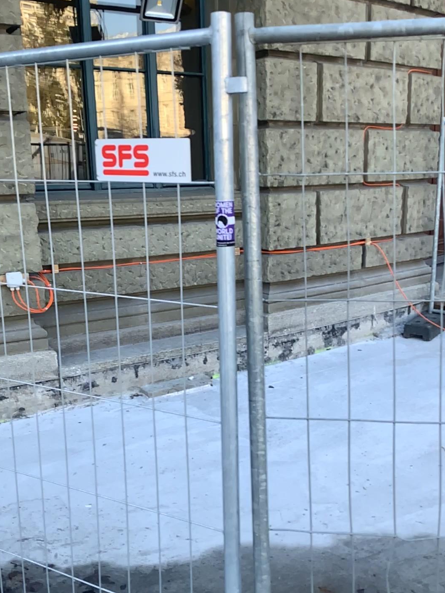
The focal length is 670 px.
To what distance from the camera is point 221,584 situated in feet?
8.71

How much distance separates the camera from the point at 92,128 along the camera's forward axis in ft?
10.5

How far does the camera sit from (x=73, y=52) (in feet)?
5.31

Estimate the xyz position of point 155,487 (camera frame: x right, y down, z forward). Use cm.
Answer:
(-23, 67, 236)

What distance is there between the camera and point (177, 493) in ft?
10.8

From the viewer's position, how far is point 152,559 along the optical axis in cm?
280

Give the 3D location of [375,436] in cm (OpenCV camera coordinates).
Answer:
(92, 84, 397)

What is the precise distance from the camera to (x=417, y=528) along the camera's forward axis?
120 inches

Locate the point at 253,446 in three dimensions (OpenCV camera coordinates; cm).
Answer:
(8, 37, 163)

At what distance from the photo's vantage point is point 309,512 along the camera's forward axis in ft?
10.6

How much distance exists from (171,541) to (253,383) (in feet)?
5.33

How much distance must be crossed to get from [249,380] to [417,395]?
10.7ft

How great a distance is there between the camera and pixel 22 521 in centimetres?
308

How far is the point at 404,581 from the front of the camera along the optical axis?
2643 millimetres
